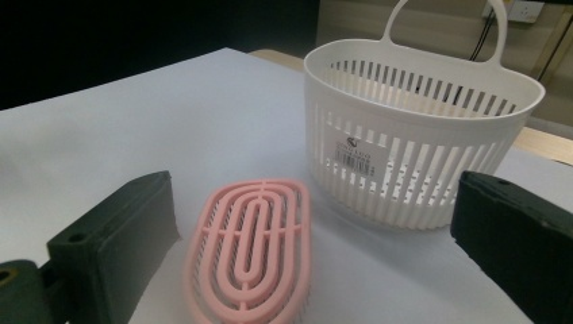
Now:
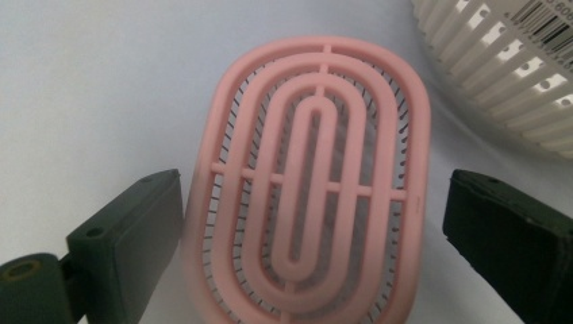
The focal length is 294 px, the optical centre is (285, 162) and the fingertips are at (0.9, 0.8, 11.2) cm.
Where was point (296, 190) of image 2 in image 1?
[247, 237]
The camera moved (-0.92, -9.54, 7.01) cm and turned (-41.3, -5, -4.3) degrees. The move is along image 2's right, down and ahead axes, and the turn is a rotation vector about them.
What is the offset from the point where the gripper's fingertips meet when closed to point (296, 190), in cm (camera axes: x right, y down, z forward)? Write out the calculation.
In image 1: (247, 237)
Lens distortion: small
Corrected for the turn = (247, 237) rotated by (41.3, 5, 4.3) degrees = (275, 10)
Shift in y = 10 - 190 = -180 px
Pixels from centre = 10 - 162 = -152 px
Depth = (focal length · move down - pixels from centre · move ahead) / shift = (294 · (-9.54) - (-152) · 7.01) / (-180) = (-2804.76 - (-1065.52)) / (-180) = -1739.24 / (-180) = 9.7 cm
Right of the camera = (x - centre x) · depth / focal length = (296 - 285) · 9.7 / 294 = 0.4 cm
Down from the camera = (y - centre y) · depth / focal length = (190 - 162) · 9.7 / 294 = 0.9 cm
From the fingertips = (right, down, depth) - fingertips = (0.4, 0.9, 9.7) - (0.9, 0.8, 11.2) = (-0.5, 0.1, -1.5) cm
If I closed now, would that point be between the fingertips? yes
